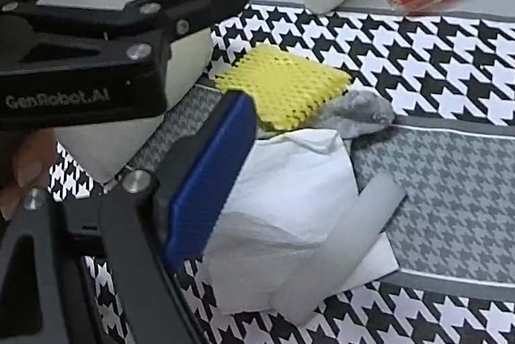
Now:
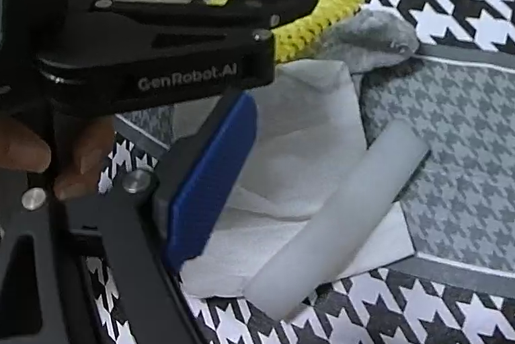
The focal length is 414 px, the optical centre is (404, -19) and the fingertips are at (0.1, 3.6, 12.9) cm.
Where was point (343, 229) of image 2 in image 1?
[343, 254]
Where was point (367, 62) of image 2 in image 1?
[354, 130]
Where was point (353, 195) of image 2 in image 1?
[350, 228]
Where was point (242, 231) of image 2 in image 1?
[269, 256]
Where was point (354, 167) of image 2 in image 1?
[350, 208]
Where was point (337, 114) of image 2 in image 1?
[334, 169]
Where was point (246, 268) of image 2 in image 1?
[272, 285]
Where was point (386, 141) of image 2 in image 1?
[372, 188]
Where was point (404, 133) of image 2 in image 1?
[386, 182]
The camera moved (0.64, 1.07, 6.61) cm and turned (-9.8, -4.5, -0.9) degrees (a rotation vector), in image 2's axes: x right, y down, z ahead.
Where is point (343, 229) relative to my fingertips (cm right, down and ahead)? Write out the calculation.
In image 1: (343, 254)
Lens distortion: too large to triangulate
Depth ~ 15.0 cm
Right of the camera ~ -2.6 cm
Down from the camera ~ 10.4 cm
Offset = (right, down, depth) - fingertips = (-2.6, 10.4, 15.0) - (0.1, 3.6, 12.9) = (-2.7, 6.8, 2.1) cm
Between the fingers? no
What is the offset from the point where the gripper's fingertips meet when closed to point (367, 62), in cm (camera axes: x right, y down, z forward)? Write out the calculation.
In image 1: (354, 130)
Lens distortion: too large to triangulate
Depth ~ 21.1 cm
Right of the camera = (x - centre x) * depth / focal length = (367 - 404) * 21.1 / 414 = -1.9 cm
Down from the camera = (y - centre y) * depth / focal length = (62 - (-19)) * 21.1 / 414 = 4.1 cm
Offset = (right, down, depth) - fingertips = (-1.9, 4.1, 21.1) - (0.1, 3.6, 12.9) = (-2.0, 0.5, 8.2) cm
Between the fingers? no
